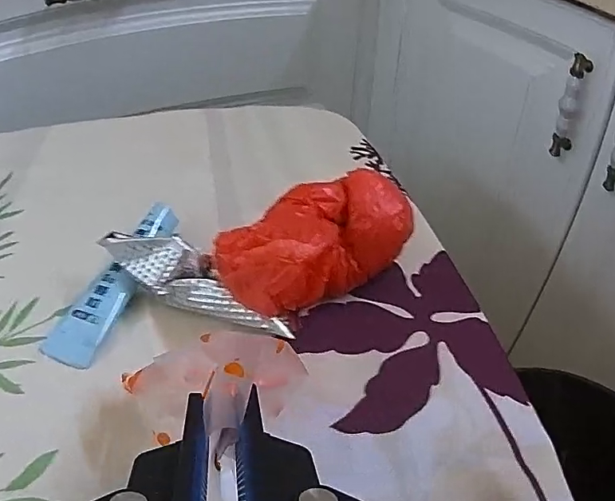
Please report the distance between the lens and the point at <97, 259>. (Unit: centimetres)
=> I'd estimate 21.4 cm.
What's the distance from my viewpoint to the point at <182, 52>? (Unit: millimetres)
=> I'd estimate 582 mm.
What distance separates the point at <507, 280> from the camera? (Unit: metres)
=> The camera is 0.626 m from the point at <507, 280>.
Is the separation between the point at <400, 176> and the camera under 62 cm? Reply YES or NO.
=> NO
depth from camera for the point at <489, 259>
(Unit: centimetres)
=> It's roughly 64.8 cm from the lens.
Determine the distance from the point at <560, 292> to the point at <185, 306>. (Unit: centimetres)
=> 51.0 cm or so.
